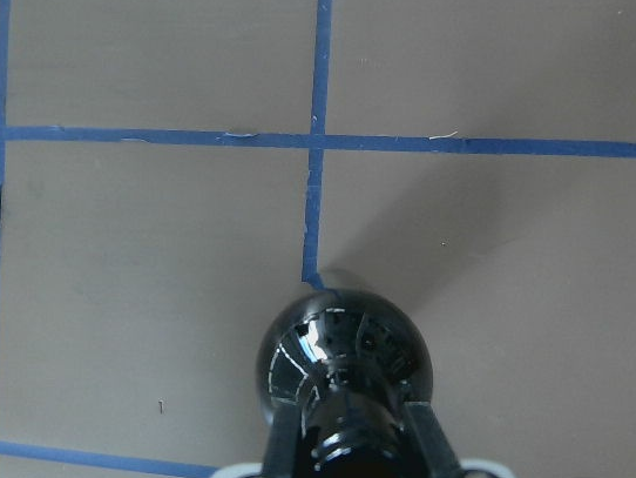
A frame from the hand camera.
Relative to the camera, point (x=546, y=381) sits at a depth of 14 in.
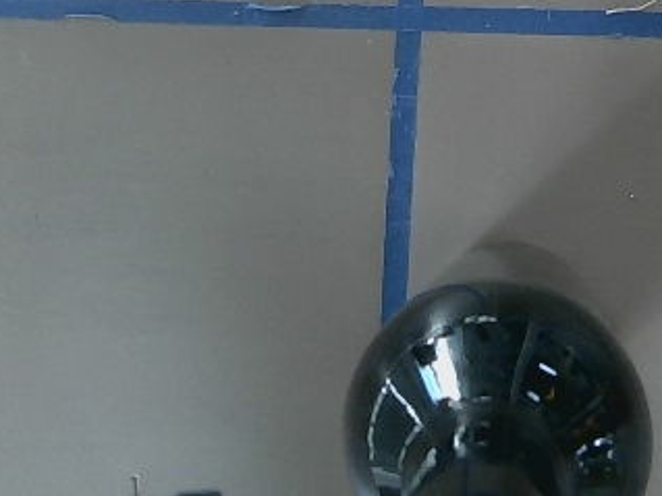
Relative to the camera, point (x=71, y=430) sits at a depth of 16 in.
